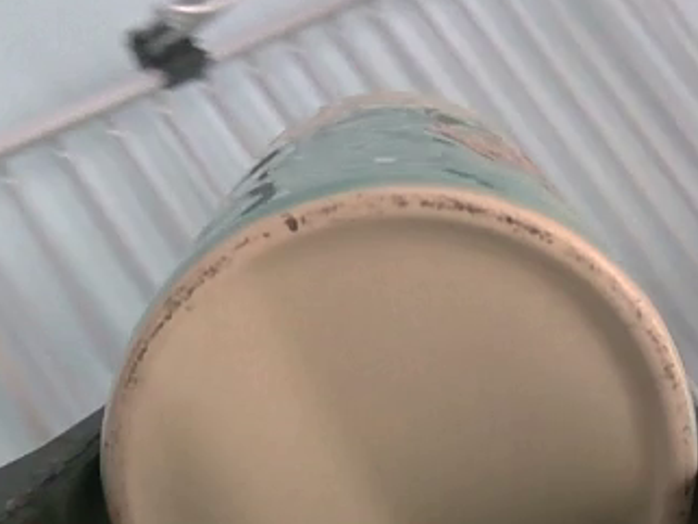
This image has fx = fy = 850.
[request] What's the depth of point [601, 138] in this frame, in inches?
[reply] 19.1 inches.
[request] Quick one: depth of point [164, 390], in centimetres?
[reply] 10.1 centimetres.
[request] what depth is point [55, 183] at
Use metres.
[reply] 0.400 metres.
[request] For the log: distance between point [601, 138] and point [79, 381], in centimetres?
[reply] 31.0 centimetres.
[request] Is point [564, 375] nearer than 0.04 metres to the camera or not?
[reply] No.
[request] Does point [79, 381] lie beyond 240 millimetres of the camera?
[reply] Yes.
